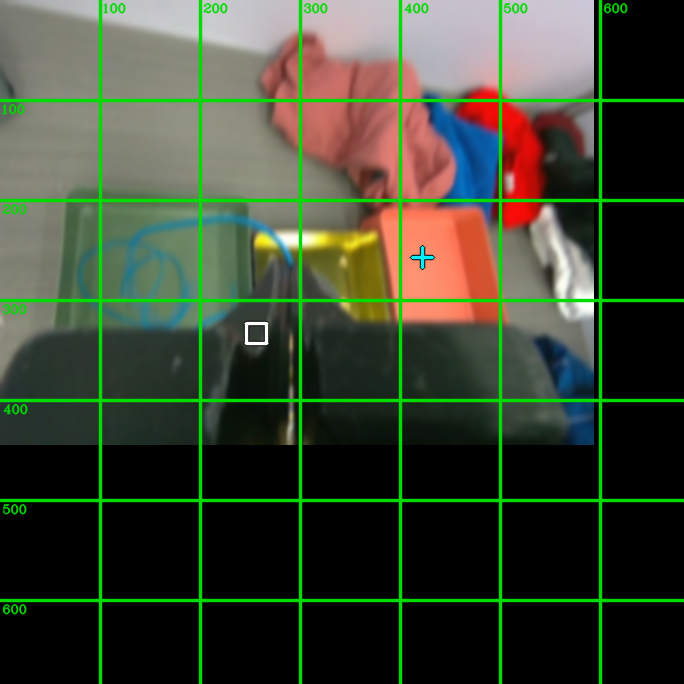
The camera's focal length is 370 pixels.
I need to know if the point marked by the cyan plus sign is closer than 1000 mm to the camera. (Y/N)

Y

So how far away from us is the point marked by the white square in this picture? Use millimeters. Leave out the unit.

75

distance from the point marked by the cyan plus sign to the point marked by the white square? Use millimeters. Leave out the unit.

513

